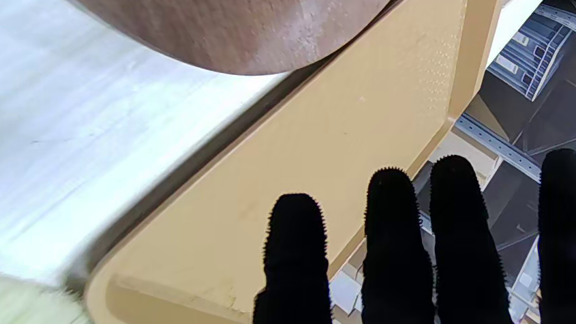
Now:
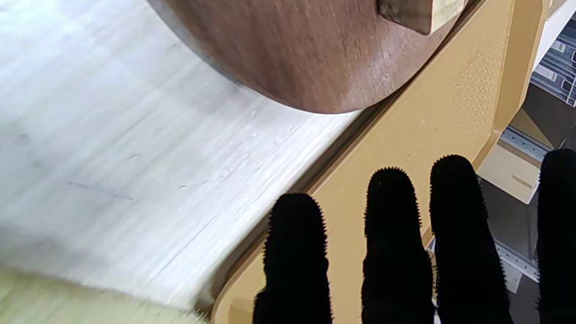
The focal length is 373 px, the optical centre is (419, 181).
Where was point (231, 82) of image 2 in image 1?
[97, 23]
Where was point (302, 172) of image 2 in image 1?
[207, 139]
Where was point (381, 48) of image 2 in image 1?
[300, 7]
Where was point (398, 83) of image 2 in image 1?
[325, 50]
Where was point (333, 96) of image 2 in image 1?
[236, 54]
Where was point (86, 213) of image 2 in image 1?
out of view
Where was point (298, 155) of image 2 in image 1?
[201, 119]
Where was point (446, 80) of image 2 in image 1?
[389, 57]
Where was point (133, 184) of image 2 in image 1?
out of view
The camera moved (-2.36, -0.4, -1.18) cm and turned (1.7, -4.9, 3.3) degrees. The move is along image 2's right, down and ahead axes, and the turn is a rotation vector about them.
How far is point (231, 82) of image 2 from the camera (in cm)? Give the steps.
Same point in image 1: (97, 23)
Lens distortion: small
With the camera's turn undone = (97, 23) rotated by (-1.7, 4.9, -3.3) degrees = (145, 62)
Shift in x = 145 - 231 = -86 px
Pixels from centre = 145 - 419 = -274 px
Depth = (focal length * move right - pixels from centre * move ahead) / shift = (373 * (-2.36) - (-274) * (-1.18)) / (-86) = (-880.28 - 323.32) / (-86) = -1203.6 / (-86) = 14.0 cm
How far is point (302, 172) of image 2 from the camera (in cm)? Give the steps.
Same point in image 1: (207, 139)
Lens distortion: small
With the camera's turn undone = (207, 139) rotated by (-1.7, 4.9, -3.3) degrees = (246, 163)
Shift in x = 246 - 302 = -56 px
Pixels from centre = 246 - 419 = -173 px
Depth = (focal length * move right - pixels from centre * move ahead) / shift = (373 * (-2.36) - (-173) * (-1.18)) / (-56) = (-880.28 - 204.14) / (-56) = -1084.42 / (-56) = 19.4 cm
